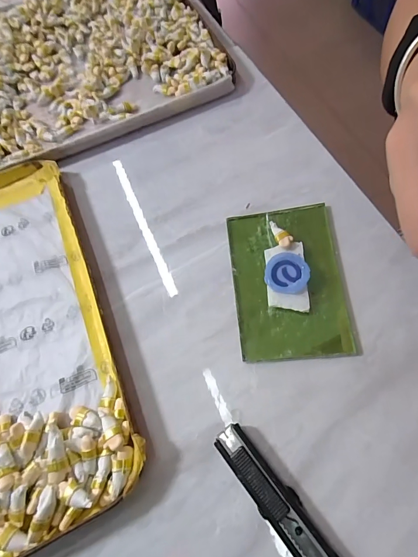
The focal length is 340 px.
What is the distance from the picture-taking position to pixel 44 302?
0.242 meters

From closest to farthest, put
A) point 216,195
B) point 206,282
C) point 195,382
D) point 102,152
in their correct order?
1. point 195,382
2. point 206,282
3. point 216,195
4. point 102,152

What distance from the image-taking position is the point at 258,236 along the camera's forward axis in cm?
22.6

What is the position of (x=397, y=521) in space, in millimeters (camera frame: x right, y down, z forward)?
(90, 116, 145)

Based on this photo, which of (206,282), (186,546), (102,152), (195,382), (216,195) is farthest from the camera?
(102,152)

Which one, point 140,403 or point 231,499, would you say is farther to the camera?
point 140,403

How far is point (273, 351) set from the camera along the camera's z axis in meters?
0.192

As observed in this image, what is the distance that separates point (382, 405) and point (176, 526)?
0.119 m

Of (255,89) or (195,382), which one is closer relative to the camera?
(195,382)

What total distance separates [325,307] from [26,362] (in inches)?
7.12

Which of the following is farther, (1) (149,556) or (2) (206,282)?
(2) (206,282)

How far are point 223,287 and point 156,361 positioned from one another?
0.196ft

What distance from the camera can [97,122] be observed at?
31.2cm

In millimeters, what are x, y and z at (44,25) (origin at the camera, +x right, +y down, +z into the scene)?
(-151, -246, 380)

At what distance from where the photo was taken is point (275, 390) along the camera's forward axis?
7.31 inches

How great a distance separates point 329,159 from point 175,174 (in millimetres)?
118

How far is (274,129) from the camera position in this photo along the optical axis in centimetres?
27.7

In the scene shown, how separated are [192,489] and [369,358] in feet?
0.378

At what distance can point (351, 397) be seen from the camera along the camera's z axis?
6.87 inches

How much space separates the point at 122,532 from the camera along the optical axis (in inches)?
6.86

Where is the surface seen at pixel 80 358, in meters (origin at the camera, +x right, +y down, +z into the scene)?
(-0.070, 0.047, 0.217)

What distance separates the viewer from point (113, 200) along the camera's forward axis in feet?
0.914

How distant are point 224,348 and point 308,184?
13.2 cm
